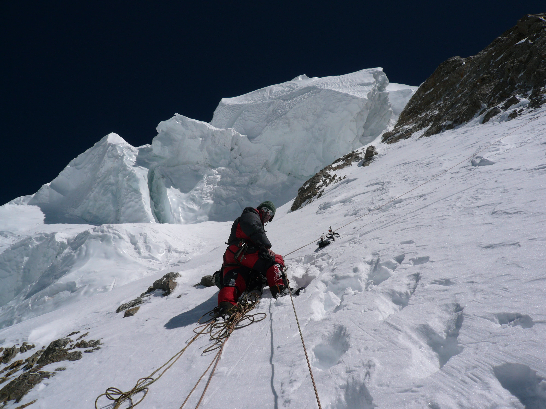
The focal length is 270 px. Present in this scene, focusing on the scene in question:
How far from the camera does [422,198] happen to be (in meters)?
4.16

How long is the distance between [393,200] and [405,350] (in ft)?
12.0

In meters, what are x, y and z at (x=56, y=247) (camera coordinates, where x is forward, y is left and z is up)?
(10.37, 8.23, -1.64)

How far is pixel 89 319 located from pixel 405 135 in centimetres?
1270

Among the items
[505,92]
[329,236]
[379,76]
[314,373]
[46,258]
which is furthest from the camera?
[379,76]

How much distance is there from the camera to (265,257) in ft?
9.61

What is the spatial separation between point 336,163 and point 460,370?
1352 cm

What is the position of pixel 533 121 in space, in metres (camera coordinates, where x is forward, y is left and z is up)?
(5.68, -5.44, 1.74)

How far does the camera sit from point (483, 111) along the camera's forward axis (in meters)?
8.59

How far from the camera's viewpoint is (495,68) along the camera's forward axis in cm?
1062

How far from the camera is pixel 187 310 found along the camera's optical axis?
3266 mm

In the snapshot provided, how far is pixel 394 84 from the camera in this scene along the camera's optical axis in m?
26.6

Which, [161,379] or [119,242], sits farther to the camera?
[119,242]

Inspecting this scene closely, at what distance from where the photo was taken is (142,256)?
370 inches

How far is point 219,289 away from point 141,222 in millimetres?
13193

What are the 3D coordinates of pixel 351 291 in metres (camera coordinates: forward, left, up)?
(2.33, -0.67, -0.75)

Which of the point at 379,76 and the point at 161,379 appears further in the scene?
the point at 379,76

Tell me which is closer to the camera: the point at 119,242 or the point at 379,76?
the point at 119,242

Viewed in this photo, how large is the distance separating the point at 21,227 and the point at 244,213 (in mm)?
15379

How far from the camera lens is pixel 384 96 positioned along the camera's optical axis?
20.0 m

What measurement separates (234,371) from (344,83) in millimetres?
21349

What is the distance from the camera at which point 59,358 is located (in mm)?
2676

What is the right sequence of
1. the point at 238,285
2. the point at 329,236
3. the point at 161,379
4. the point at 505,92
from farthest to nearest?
the point at 505,92
the point at 329,236
the point at 238,285
the point at 161,379
